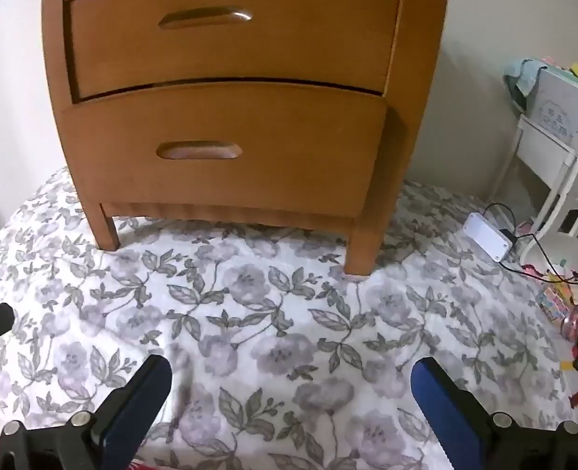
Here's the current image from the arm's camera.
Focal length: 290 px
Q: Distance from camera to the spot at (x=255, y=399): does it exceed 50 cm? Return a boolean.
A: False
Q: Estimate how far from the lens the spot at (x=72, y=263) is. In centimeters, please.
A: 41
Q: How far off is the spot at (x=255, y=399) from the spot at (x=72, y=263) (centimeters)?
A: 40
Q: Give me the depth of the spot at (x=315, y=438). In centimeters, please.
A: 25
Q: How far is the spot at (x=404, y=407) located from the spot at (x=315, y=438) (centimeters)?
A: 12
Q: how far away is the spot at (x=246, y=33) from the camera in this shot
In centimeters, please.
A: 24
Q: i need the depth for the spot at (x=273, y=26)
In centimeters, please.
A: 24
